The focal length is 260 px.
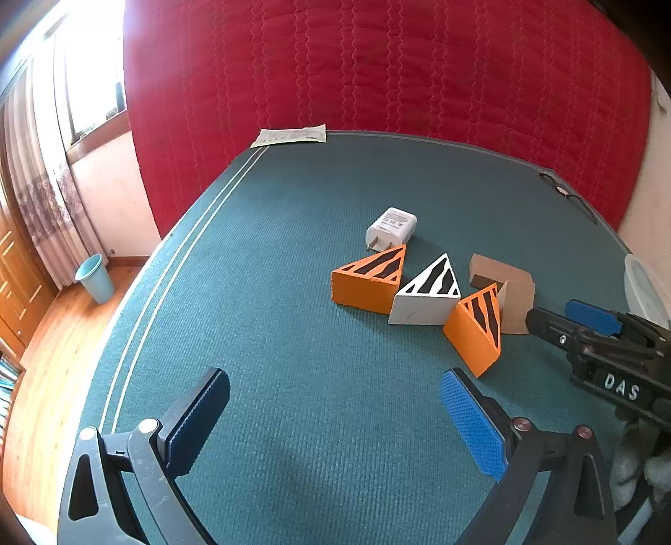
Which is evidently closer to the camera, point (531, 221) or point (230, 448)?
point (230, 448)

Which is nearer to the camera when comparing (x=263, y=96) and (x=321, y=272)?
(x=321, y=272)

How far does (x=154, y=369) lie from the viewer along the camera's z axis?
13.7 centimetres

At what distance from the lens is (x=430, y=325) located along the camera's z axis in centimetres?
16.3

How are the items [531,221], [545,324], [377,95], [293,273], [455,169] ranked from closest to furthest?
1. [545,324]
2. [293,273]
3. [531,221]
4. [455,169]
5. [377,95]

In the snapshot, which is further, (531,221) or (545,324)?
(531,221)

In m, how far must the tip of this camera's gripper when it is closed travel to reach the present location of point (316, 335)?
0.03

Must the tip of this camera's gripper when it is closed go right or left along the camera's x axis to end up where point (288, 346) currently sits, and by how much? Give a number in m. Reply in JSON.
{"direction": "left", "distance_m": 0.030}

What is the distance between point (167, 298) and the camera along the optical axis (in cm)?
17.8

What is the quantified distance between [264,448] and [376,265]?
123mm

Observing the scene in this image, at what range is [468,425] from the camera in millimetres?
79

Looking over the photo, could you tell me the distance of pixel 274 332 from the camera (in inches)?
6.30

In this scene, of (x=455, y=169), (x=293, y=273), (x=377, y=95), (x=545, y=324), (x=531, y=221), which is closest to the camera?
(x=545, y=324)

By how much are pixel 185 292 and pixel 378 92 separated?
1.786 feet

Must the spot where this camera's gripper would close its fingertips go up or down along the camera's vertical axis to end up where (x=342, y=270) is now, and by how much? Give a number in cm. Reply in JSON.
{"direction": "up", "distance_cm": 5.0}

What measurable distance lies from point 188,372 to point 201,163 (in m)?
0.64

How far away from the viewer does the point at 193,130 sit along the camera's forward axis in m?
0.49

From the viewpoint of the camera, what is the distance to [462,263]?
0.20 meters

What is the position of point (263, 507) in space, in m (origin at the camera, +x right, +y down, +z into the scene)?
(-0.036, 0.103, 0.091)

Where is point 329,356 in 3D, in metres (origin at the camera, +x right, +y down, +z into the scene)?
(-0.005, 0.036, 0.150)

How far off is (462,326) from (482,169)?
1.264 feet

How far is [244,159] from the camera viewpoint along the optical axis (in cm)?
37.0

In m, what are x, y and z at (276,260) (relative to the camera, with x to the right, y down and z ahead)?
(-0.050, -0.028, 0.204)

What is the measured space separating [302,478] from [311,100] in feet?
2.05

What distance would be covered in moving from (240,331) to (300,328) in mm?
40

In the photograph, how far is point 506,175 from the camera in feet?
1.20

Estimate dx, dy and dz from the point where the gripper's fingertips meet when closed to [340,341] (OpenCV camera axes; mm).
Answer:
(2, -7, 26)
